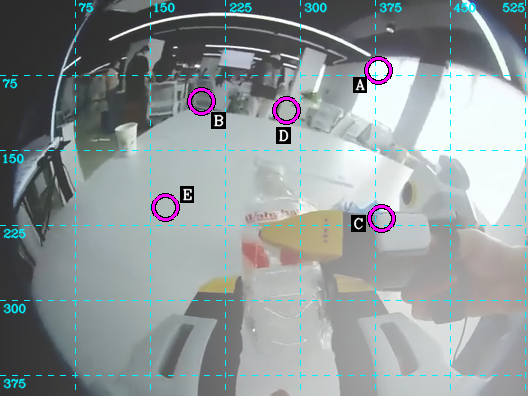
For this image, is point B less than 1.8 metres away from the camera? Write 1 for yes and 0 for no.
0

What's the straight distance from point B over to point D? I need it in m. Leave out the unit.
1.47

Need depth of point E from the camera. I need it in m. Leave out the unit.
0.26

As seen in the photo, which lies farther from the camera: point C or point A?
point A

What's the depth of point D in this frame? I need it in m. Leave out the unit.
2.76

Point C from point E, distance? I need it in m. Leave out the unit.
0.31

